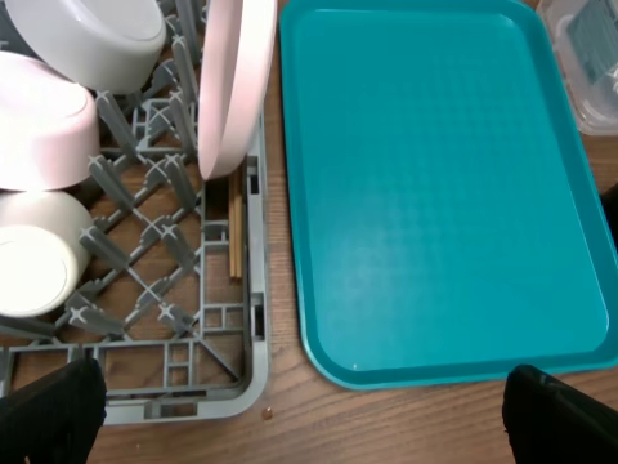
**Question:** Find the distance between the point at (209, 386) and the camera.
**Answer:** About 31.5 cm

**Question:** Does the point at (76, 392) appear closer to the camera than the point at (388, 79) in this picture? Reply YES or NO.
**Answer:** YES

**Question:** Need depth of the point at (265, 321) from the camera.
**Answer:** About 25.5 cm

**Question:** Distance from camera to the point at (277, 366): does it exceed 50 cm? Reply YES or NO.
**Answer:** NO

